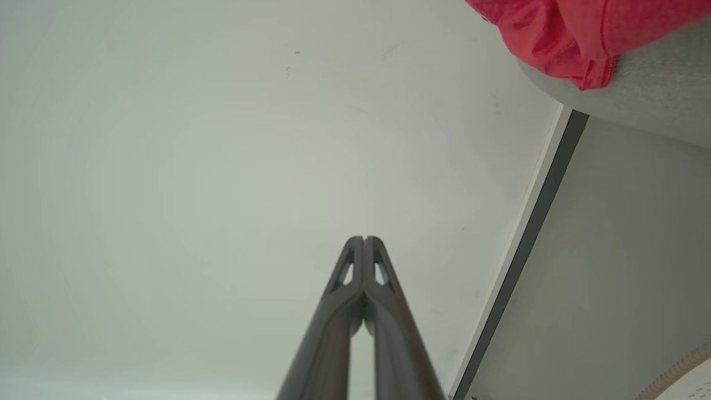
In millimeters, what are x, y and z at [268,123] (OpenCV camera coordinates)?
(-168, -147, 598)

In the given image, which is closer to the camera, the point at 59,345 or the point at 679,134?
the point at 679,134

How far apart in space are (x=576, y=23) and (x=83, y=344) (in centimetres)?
123.5

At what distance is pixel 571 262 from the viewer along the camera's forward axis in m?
0.606

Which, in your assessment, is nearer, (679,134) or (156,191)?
(679,134)

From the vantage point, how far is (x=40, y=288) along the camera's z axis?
2.426ft

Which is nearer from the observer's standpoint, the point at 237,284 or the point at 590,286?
the point at 590,286

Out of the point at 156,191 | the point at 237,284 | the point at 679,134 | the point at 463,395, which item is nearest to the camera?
the point at 679,134

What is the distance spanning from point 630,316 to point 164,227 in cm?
93.4

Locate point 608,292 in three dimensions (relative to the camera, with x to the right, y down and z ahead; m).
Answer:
(0.466, 0.168, 0.509)

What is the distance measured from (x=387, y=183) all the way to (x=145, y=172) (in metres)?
0.500

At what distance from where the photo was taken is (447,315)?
822 millimetres

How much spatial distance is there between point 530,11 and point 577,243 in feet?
1.822

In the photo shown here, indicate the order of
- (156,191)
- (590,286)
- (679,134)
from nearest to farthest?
1. (679,134)
2. (590,286)
3. (156,191)

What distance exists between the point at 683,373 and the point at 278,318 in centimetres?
79.3

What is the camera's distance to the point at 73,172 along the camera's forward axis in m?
0.620

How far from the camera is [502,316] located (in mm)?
817

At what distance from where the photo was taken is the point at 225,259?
72.5cm

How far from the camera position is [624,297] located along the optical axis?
479mm

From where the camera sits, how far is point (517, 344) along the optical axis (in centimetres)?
74.1

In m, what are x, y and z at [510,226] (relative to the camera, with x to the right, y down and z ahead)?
(0.372, 0.062, 0.706)

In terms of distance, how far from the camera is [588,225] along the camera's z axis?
1.889 feet

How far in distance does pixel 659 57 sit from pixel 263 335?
93.1cm
